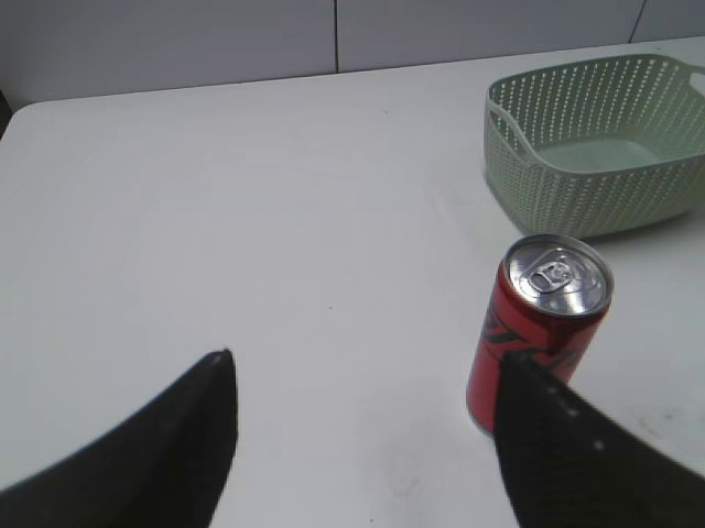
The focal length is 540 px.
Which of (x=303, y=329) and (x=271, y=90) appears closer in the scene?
(x=303, y=329)

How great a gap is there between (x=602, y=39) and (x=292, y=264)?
0.60m

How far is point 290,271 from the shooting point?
45.6 cm

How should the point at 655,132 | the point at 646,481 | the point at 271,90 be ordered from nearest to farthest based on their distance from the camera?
the point at 646,481
the point at 655,132
the point at 271,90

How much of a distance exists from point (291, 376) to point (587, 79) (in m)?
0.42

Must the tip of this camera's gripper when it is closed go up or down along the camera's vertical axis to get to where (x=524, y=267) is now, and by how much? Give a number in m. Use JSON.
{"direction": "up", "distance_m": 0.024}

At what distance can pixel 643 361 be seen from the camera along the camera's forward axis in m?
0.40

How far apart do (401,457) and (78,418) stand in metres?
0.22

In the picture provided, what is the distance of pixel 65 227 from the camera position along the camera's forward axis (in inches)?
19.50

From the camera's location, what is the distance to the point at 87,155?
570 mm

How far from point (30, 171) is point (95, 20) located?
186 millimetres

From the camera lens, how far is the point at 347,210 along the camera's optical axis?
50.8 cm

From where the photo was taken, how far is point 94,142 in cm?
58.5

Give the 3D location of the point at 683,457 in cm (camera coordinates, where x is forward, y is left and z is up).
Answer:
(34.7, -21.0, -13.4)

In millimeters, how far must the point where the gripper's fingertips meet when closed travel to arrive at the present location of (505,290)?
174

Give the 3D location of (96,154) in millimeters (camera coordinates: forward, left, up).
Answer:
(571, 268, 96)

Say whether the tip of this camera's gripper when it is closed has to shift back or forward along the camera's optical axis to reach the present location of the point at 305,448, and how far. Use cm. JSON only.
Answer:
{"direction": "forward", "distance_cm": 23.2}

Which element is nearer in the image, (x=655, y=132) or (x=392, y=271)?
(x=392, y=271)

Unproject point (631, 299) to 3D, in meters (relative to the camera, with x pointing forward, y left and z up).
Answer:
(0.434, -0.222, -0.043)

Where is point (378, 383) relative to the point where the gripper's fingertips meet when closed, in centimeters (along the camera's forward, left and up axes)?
(26.3, -1.5, -6.2)

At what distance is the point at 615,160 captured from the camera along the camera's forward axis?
1.873 feet

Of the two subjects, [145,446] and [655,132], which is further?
[655,132]

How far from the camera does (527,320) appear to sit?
272 mm

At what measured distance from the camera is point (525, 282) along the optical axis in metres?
0.27

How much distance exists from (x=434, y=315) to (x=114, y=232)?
0.29 m

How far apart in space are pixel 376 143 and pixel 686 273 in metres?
0.31

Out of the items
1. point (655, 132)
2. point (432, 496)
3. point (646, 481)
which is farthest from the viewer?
point (655, 132)
